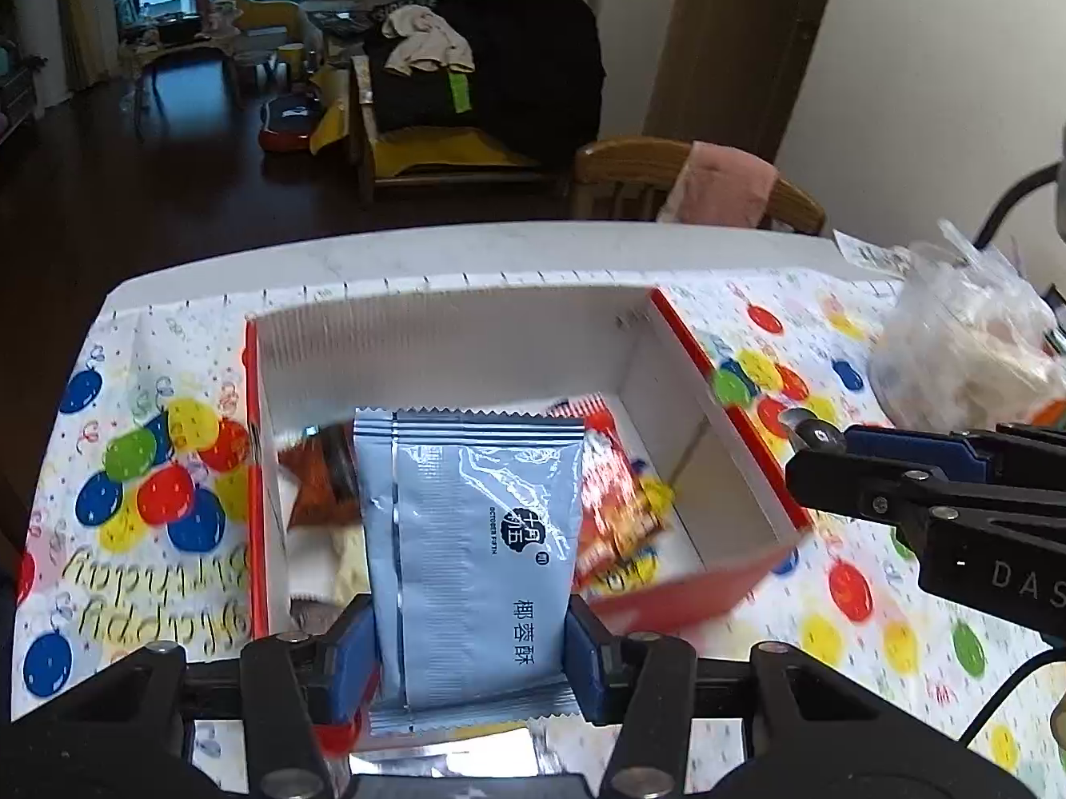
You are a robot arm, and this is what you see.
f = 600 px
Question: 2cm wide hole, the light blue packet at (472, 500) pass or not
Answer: Nope

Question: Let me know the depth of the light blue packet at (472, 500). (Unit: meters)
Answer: 0.144m

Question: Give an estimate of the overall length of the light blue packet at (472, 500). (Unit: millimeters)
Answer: 79mm

